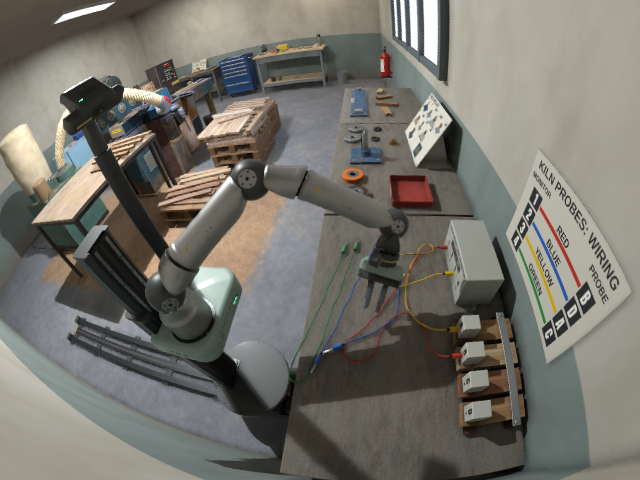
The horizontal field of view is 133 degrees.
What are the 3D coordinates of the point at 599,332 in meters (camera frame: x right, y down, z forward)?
(0.503, 0.167, 0.292)

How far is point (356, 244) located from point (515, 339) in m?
0.610

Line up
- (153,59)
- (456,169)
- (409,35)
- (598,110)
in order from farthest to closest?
(153,59) > (409,35) > (456,169) > (598,110)

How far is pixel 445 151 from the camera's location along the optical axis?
1.246 meters

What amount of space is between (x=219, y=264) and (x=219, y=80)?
580.8cm

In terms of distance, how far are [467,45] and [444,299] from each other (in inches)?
39.43

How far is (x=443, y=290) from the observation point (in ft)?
2.598

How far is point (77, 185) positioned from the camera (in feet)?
5.992

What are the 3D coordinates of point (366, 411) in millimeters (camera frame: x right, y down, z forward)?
(115, 424, 584)

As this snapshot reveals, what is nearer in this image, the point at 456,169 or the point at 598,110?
the point at 598,110

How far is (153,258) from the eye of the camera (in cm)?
228.3

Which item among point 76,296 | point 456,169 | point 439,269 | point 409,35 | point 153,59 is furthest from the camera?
point 153,59

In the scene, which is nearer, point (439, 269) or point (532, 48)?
point (532, 48)

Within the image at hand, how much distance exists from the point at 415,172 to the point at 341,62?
17.814ft

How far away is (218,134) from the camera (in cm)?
280.3

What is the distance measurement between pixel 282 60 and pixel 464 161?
5883 mm

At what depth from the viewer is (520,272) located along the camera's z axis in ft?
2.061

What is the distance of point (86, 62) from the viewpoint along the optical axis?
3.485 metres

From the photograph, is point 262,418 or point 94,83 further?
point 262,418

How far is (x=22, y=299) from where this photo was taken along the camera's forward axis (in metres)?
2.094

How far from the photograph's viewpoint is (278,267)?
2.042 metres

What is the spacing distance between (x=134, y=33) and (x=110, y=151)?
779.4cm

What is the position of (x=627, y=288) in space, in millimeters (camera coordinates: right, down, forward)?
(490, 77, 234)
